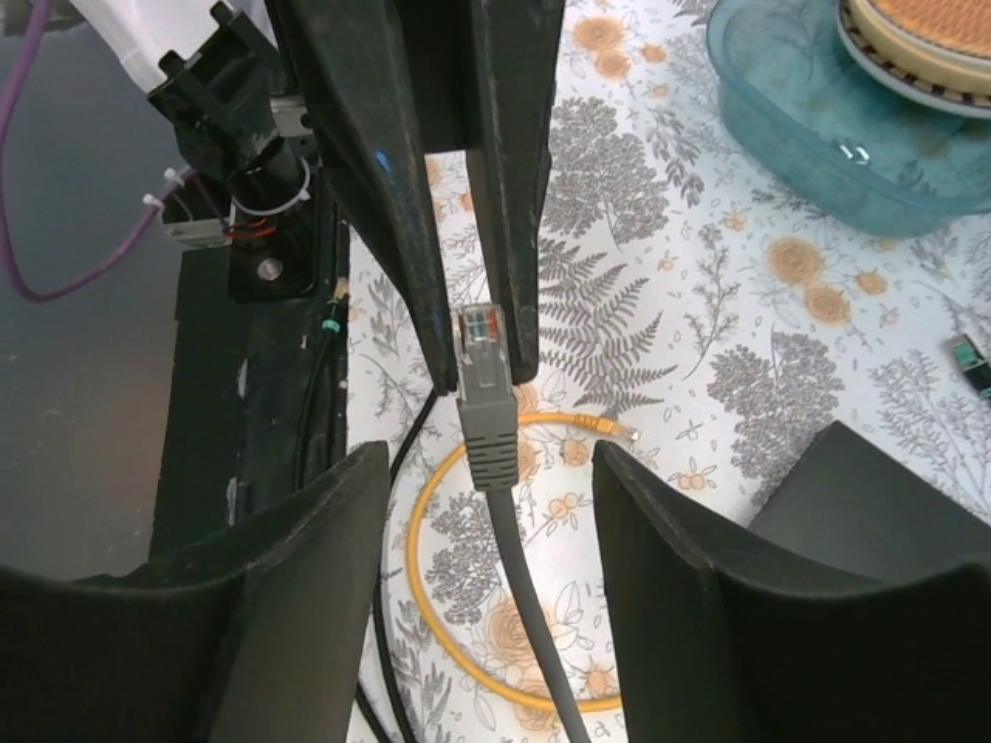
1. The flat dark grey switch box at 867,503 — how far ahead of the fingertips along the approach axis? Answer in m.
0.092 m.
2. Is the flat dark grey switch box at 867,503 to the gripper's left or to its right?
From what I can see, right.
